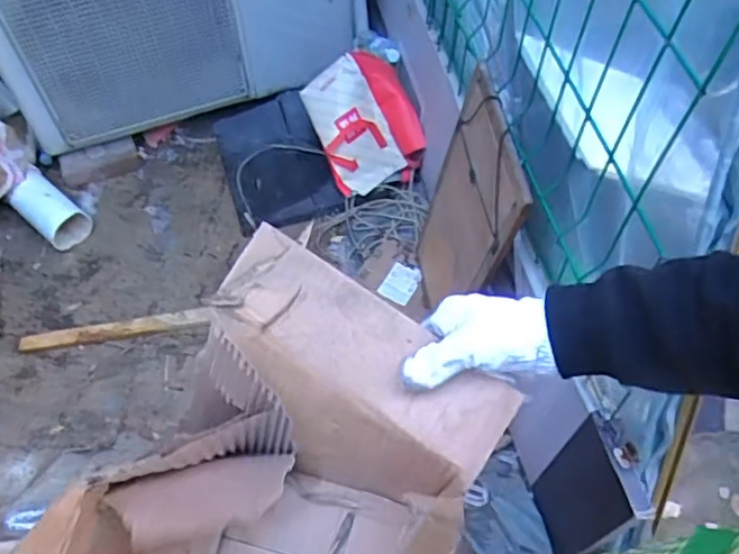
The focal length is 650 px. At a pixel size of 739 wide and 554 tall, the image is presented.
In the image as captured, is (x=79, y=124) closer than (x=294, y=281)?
No

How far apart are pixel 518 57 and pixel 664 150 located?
454 millimetres

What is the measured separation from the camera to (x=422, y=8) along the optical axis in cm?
165.6

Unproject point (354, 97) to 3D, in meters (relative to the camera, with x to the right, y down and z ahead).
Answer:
(-0.041, -0.483, 1.771)

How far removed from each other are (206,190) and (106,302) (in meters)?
0.441

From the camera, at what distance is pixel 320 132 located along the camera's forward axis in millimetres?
1877

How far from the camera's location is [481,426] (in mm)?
485

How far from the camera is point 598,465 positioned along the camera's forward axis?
45.79 inches

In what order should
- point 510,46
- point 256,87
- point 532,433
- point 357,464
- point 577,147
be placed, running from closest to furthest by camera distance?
point 357,464, point 577,147, point 510,46, point 532,433, point 256,87

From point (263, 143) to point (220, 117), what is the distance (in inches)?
7.60

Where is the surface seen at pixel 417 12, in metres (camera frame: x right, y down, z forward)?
(0.123, -0.679, 1.700)

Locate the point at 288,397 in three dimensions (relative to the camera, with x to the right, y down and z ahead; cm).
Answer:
(-6.6, 9.9, 53.0)

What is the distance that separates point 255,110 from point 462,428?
166.8 cm

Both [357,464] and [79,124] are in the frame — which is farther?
[79,124]

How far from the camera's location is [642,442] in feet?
3.164

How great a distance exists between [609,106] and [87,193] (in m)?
1.519

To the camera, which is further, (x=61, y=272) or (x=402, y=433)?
(x=61, y=272)

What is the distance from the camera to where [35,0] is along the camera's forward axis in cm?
150.4

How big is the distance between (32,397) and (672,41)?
1474 millimetres

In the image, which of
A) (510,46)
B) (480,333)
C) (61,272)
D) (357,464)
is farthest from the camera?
(61,272)

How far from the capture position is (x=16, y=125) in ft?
6.186

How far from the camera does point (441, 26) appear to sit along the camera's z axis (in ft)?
4.952

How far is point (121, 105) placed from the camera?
1.822 metres
